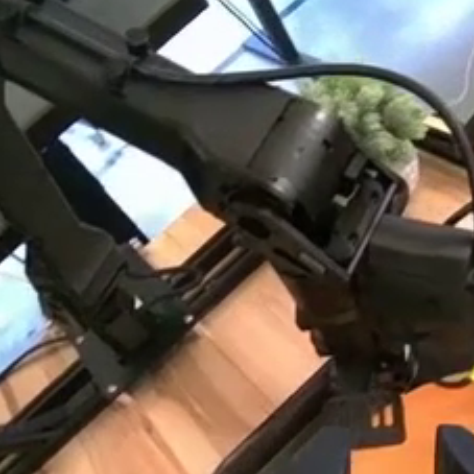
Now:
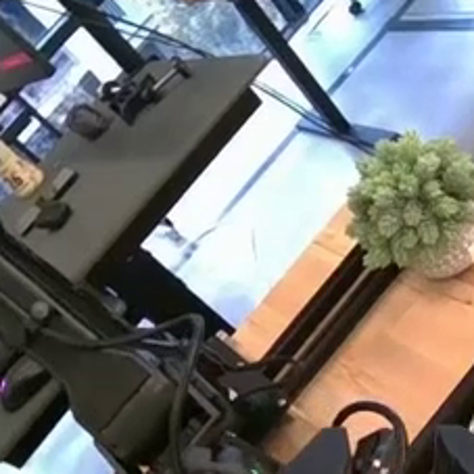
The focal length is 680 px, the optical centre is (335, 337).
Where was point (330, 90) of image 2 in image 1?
[283, 14]
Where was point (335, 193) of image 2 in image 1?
hidden
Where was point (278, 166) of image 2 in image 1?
hidden
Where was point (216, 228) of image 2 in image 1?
hidden
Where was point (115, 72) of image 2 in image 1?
out of view
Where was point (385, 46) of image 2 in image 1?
out of view
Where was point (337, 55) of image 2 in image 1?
out of view
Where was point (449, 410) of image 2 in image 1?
hidden
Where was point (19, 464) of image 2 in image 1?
out of view
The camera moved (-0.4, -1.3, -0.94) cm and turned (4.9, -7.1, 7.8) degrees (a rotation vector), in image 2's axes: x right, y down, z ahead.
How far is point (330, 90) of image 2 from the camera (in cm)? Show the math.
In image 1: (283, 14)
Lens distortion: small
Without the rotation = (283, 14) rotated by (-4.9, 7.1, -7.8) degrees = (330, 88)
Disparity in y = 88 - 90 = -2 px, too small to triangulate
Depth by eye ≈ 325.1 cm
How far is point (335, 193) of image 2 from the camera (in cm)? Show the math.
In image 1: hidden, so can't triangulate
Depth by eye ≈ 265.1 cm
